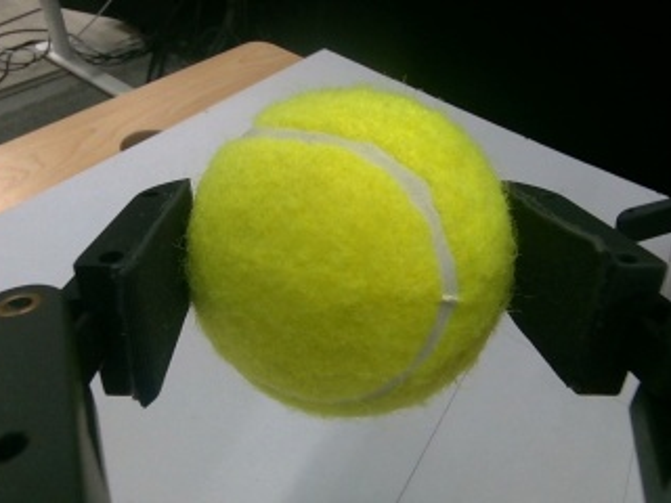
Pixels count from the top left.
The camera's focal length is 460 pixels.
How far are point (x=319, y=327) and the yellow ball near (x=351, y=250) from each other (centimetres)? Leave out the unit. 1.6
